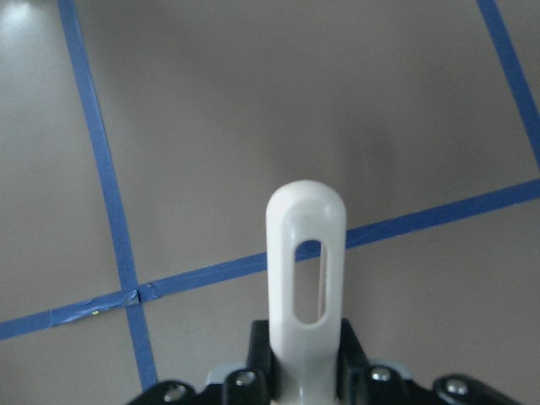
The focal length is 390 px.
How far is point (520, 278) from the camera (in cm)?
20.9
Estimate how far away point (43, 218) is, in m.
0.24
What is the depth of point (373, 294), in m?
0.21
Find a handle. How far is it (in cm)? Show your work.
Position in the image: (305, 210)
Edge pixels: (269, 292), (342, 292)
Apparent span = 342 - 269 = 73 px
Real span ≈ 2.5 cm
Distance from the camera = focal length * real span / apparent span = 390 * 2.5 / 73 = 13.4 cm
